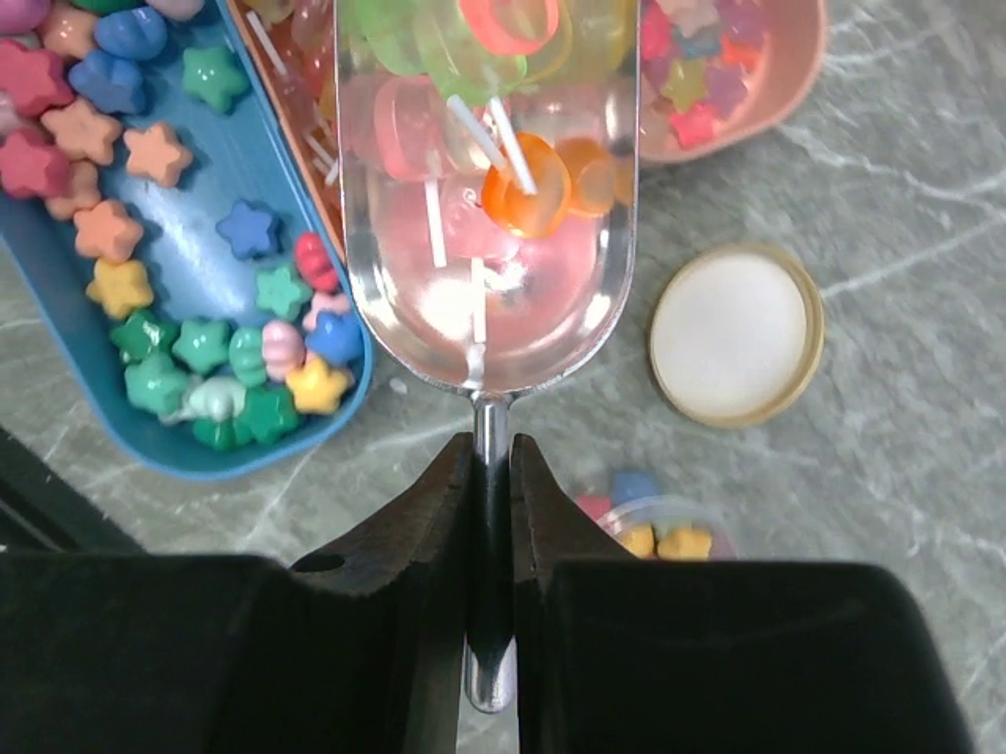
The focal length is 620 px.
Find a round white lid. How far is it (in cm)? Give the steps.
Location: (739, 321)
Edges: (736, 244), (736, 426)
Apparent size = 426 - 244 = 182 px
Actual size ~ 8.7 cm
Distance = focal length * actual size / apparent size = 620 * 8.7 / 182 = 29.6 cm
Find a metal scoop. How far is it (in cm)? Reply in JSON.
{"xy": [491, 313], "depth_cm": 12.2}
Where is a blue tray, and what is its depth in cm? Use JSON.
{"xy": [239, 148], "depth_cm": 24.4}
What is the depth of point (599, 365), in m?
0.290
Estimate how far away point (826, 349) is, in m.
0.306
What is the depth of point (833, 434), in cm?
31.5
